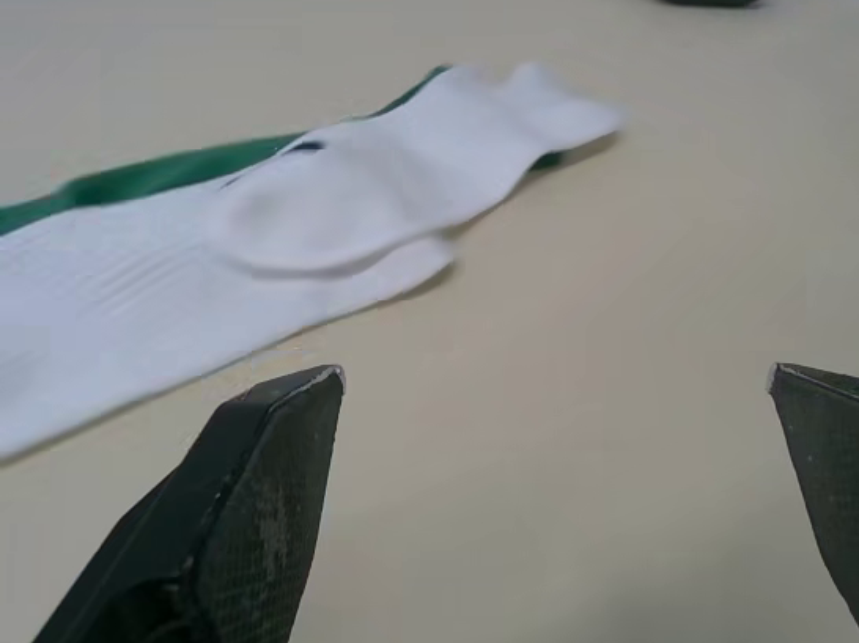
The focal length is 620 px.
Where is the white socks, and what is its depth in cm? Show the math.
Location: (315, 231)
Edge pixels: (258, 164), (323, 320)
Size in the image = sqrt((323 - 258)^2 + (320 - 164)^2) = 169 px
Real size: about 6.7 cm
Depth = focal length * real size / size in the image = 620 * 6.7 / 169 = 24.6 cm
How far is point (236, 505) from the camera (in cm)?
6.2
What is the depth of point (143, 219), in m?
0.231
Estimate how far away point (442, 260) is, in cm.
24.6
